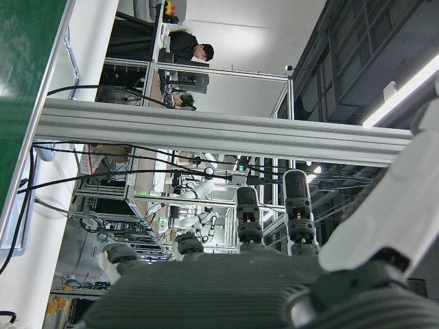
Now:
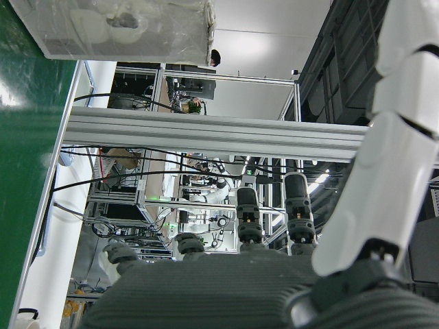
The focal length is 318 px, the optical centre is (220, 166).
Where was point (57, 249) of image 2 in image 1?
[39, 247]
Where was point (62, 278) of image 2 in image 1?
[45, 276]
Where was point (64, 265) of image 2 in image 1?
[46, 263]
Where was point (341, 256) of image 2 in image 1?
on the gripper
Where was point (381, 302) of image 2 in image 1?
on the gripper
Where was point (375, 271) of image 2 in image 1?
on the gripper
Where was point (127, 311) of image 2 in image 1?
on the gripper
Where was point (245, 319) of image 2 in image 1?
on the gripper
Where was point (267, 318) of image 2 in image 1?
on the gripper
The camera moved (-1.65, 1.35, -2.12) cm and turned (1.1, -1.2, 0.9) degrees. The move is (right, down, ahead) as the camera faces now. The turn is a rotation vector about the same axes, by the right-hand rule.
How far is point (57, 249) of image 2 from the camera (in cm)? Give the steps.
In image 1: (39, 247)
Lens distortion: small
Without the rotation = (39, 247) rotated by (-1.1, 1.2, -0.9) degrees = (48, 255)
Disparity in x = 48 − 57 = -9 px, too small to triangulate
Depth ≈ 97.5 cm
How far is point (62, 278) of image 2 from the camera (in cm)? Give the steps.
In image 1: (45, 276)
Lens distortion: small
Without the rotation = (45, 276) rotated by (-1.1, 1.2, -0.9) degrees = (54, 284)
Disparity in x = 54 − 62 = -8 px, too small to triangulate
Depth ≈ 100.3 cm
